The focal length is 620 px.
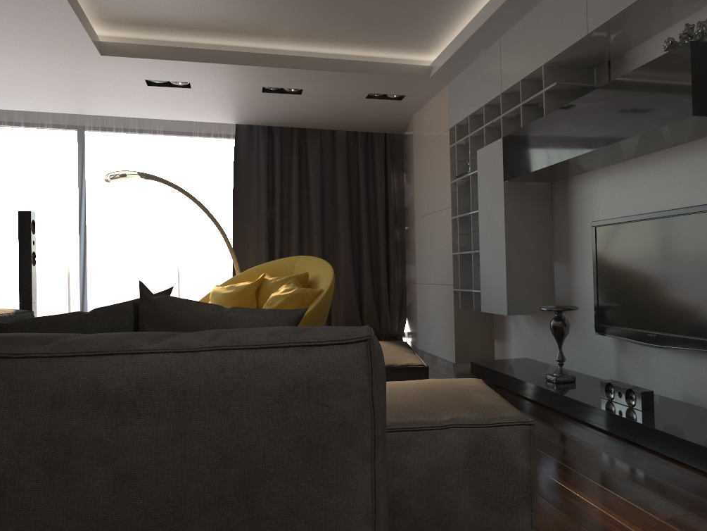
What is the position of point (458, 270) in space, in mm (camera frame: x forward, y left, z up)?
(5475, -938, -47)

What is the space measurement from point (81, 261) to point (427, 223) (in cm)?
375

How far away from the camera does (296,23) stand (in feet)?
15.3

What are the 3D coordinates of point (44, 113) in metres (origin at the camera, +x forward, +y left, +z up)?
(6.92, 3.24, 1.61)

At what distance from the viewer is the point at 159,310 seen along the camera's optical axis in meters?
1.78

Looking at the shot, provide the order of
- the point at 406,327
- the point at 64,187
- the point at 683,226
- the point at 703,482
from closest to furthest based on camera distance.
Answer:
the point at 703,482 < the point at 683,226 < the point at 64,187 < the point at 406,327

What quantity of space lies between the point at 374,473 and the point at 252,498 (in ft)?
0.93

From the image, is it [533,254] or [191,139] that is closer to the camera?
[533,254]

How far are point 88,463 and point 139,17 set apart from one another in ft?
13.0

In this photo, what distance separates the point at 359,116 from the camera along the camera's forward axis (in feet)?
21.8

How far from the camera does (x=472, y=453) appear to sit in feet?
5.81

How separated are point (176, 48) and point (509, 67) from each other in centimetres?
257

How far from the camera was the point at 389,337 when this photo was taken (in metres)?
7.83

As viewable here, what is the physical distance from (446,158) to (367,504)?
4450mm

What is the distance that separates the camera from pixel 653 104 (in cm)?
272

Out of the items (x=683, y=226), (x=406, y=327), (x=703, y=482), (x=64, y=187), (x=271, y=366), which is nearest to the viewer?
(x=271, y=366)

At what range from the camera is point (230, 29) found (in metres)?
4.80

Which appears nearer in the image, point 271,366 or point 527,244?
point 271,366

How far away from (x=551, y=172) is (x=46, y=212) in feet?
17.7

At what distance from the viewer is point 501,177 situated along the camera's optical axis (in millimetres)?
4397

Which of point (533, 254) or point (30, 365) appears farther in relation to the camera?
point (533, 254)

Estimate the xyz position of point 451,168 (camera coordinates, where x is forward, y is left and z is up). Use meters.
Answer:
(5.48, -0.88, 0.87)

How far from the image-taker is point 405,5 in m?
4.30
